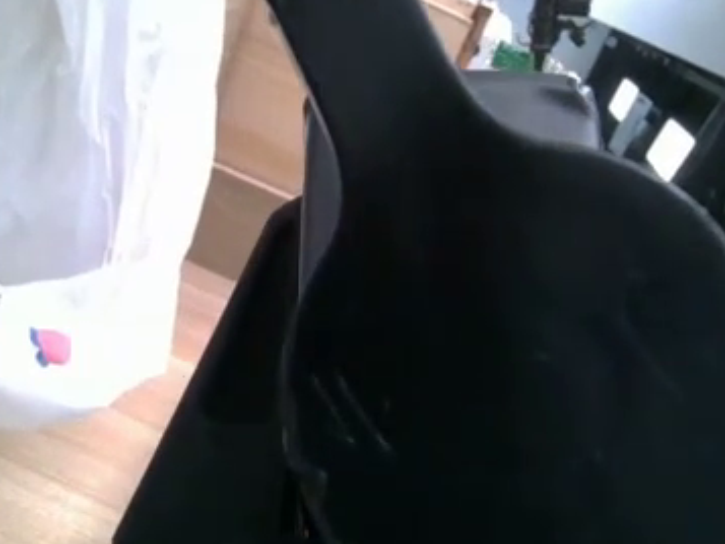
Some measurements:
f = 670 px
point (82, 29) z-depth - 41.4 cm
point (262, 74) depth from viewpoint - 77.7 cm
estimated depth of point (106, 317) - 46.8 cm
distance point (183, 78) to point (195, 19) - 4.3 cm
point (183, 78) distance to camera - 42.2 cm
